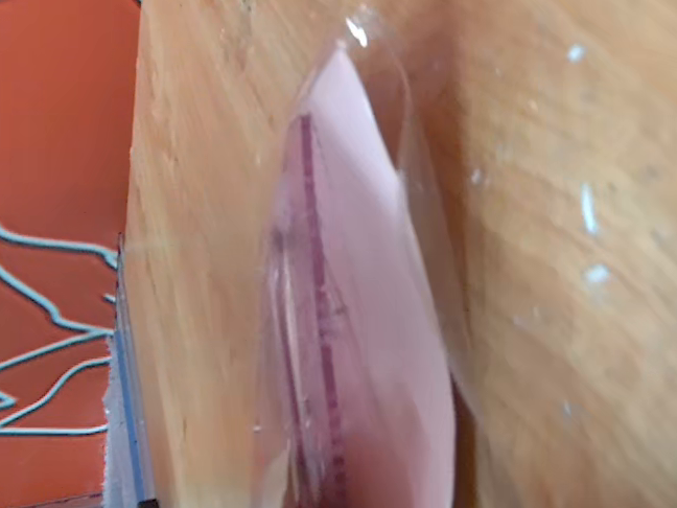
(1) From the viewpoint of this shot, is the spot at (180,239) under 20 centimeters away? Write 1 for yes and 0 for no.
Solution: 0
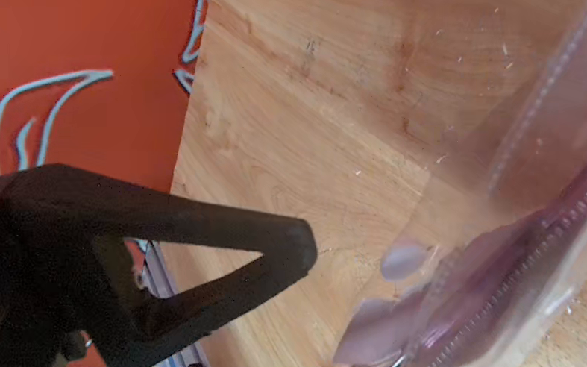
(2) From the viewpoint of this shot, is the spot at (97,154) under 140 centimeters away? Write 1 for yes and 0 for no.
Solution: 1
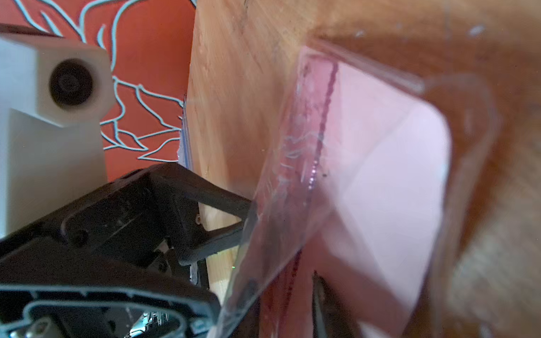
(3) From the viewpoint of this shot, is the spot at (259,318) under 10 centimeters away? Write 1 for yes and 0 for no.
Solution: 1
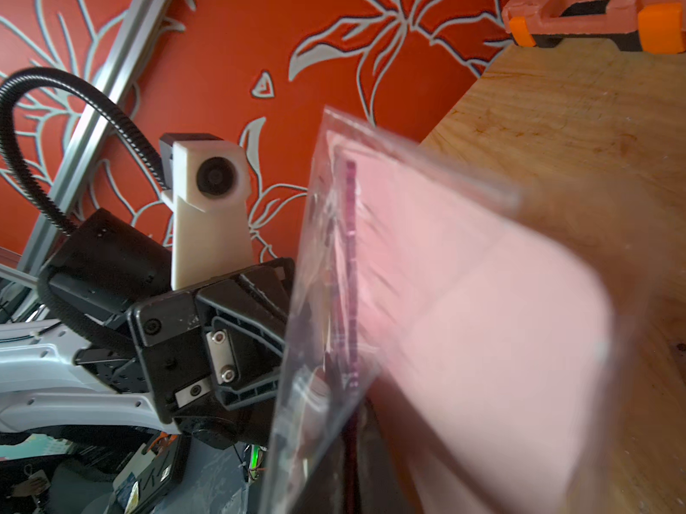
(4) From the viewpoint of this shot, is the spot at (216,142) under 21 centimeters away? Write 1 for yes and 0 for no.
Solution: 1
